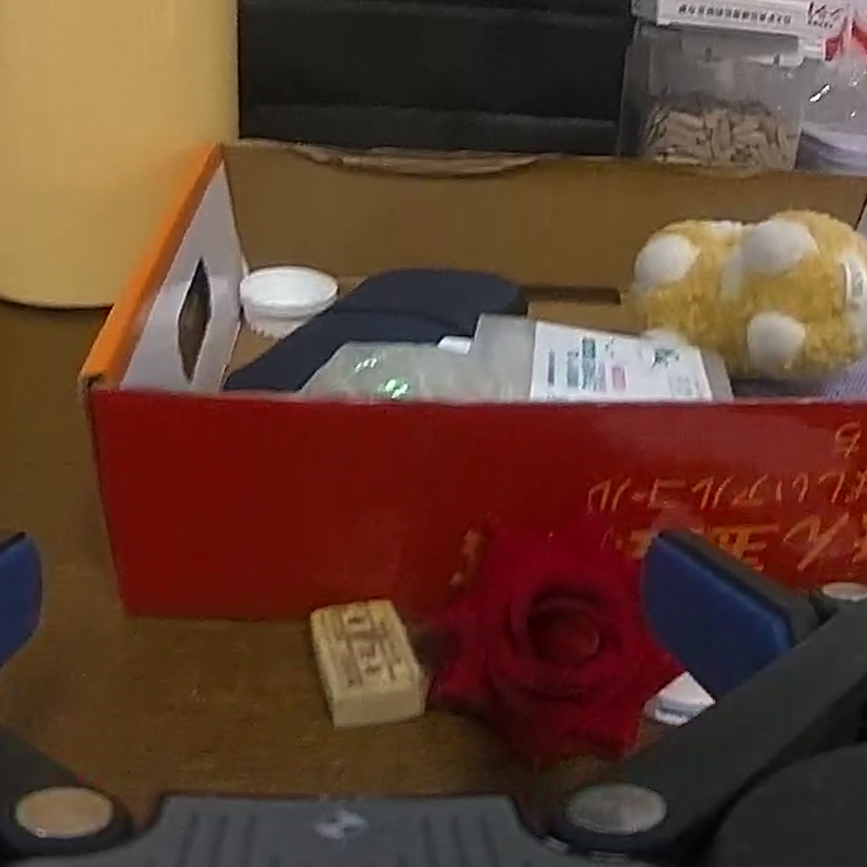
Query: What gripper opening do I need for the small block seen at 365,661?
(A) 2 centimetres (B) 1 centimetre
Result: (A)
